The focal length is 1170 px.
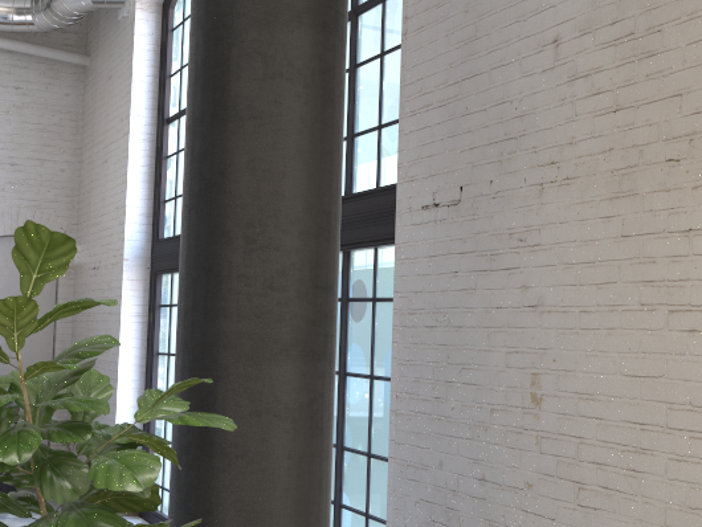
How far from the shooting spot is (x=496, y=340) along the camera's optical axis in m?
4.73

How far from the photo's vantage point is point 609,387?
13.3ft

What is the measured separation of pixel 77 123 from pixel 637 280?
9791mm

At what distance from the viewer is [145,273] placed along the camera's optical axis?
10669mm

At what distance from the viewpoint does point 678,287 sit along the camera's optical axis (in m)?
3.77

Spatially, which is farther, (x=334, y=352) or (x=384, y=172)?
(x=384, y=172)

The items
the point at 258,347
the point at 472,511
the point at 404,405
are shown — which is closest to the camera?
the point at 258,347

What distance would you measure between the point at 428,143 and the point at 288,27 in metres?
1.76

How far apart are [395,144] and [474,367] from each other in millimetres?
1864

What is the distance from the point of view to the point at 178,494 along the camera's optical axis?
12.1 feet

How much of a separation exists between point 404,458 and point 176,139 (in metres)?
5.66

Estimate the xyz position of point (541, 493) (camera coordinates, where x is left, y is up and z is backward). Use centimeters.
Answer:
(-69, -84, -439)

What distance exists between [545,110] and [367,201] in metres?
2.12

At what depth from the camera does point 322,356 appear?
372 cm

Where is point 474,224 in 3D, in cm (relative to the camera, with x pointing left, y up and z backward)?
(-51, 16, -492)

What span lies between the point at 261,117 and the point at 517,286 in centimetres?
144

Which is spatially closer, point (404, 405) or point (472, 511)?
point (472, 511)

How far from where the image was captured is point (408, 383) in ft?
17.7

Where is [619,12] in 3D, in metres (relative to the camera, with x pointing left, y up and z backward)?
(-0.92, 0.86, -4.12)

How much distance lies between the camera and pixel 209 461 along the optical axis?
3.60m

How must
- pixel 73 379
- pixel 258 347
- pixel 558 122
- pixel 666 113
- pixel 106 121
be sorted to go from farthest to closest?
1. pixel 106 121
2. pixel 558 122
3. pixel 666 113
4. pixel 258 347
5. pixel 73 379

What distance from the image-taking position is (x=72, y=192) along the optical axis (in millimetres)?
12714

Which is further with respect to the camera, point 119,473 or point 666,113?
point 666,113
